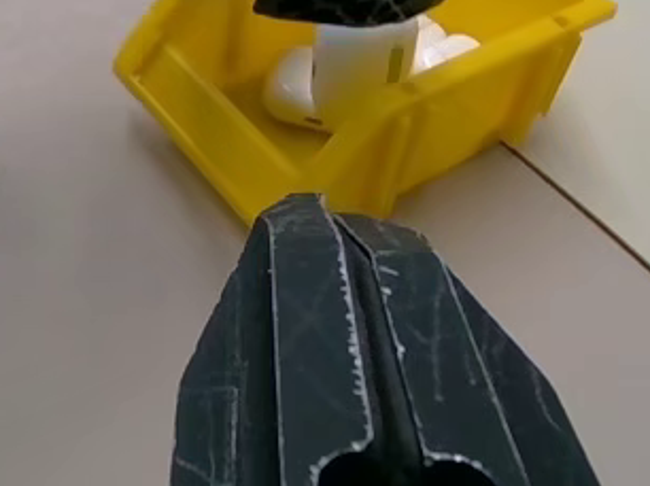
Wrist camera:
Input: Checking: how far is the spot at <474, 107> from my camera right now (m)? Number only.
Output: 0.342
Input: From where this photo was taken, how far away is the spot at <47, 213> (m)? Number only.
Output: 0.328
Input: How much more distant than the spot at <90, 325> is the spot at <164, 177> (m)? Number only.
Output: 0.050
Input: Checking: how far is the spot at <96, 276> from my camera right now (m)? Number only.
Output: 0.313
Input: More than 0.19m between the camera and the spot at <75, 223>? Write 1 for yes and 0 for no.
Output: 1
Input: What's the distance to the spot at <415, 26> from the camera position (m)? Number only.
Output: 0.304
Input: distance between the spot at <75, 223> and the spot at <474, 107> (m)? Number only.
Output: 0.166
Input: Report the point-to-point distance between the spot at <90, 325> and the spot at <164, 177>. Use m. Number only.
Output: 0.078
